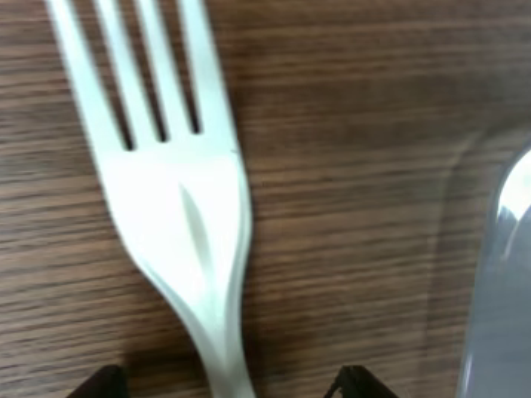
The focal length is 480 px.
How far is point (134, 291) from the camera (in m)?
0.10
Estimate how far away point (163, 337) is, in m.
0.10
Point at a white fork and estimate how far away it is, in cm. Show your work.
Location: (175, 189)
Edges: (119, 233), (249, 195)
Apparent size = √((249 − 119)² + (233 − 195)²) = 135 px
Real size ≈ 2.7 cm
Distance from the camera = focal length × real size ÷ apparent size = 480 × 2.7 ÷ 135 = 9.6 cm
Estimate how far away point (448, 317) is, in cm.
11.1
